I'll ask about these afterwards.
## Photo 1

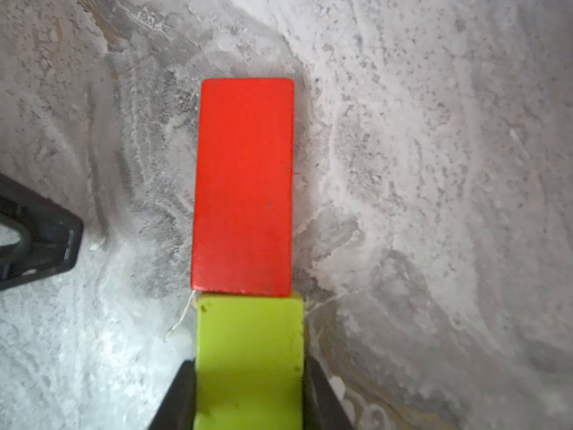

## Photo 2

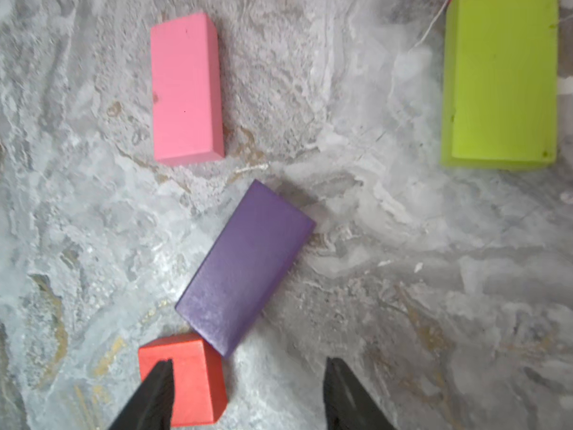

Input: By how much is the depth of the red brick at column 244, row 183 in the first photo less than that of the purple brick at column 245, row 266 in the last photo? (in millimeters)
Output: 30
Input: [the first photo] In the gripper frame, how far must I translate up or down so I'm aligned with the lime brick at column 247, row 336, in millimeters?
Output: 19 up
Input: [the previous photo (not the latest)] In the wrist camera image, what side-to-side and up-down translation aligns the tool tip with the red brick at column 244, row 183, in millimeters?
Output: 3 left and 50 up
